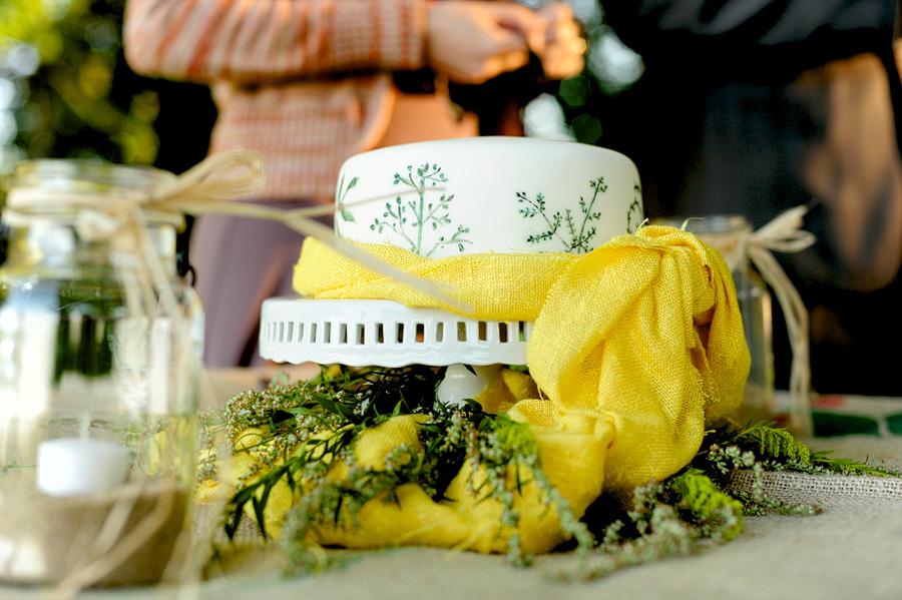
> What's the physical length of the jar with twine wrap at 757,303? Tell me briefly.
It comes to about 18.6cm.
> What's the physical length of the glass jar at 749,305? Tell me briefly.
It comes to about 17.7cm.
> What's the physical length of the white candle in jar at 80,466? Tell me briefly.
It comes to about 4.2cm.
> If you measured straight from the jar with twine wrap at 757,303 to the white candle in jar at 80,466 with a ruler, what would you get? Tell me briefly.
Around 61.2cm, point to point.
